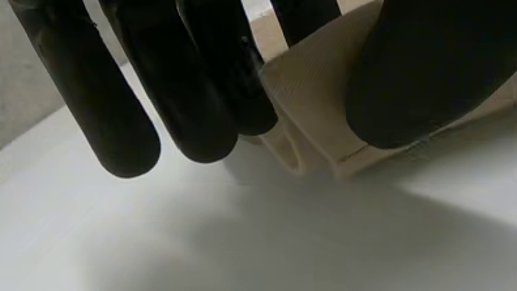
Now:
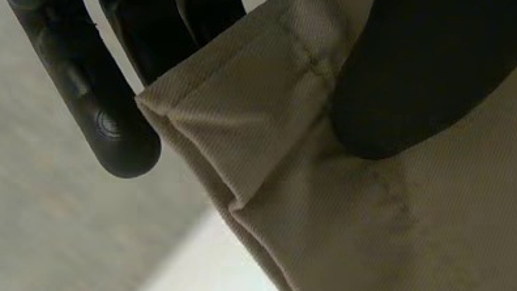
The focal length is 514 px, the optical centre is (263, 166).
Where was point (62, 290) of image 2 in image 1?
out of view
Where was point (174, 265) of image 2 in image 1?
out of view
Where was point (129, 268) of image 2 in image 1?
out of view
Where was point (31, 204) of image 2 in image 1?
out of view
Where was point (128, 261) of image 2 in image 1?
out of view
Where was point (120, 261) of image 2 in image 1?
out of view
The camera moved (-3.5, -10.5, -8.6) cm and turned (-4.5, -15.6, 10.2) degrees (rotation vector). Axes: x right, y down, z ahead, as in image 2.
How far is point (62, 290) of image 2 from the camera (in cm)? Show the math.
Match in image 1: out of view, so can't triangulate
Depth ≈ 61.8 cm
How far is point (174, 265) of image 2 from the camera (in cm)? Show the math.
Match in image 1: out of view, so can't triangulate
Depth ≈ 63.0 cm
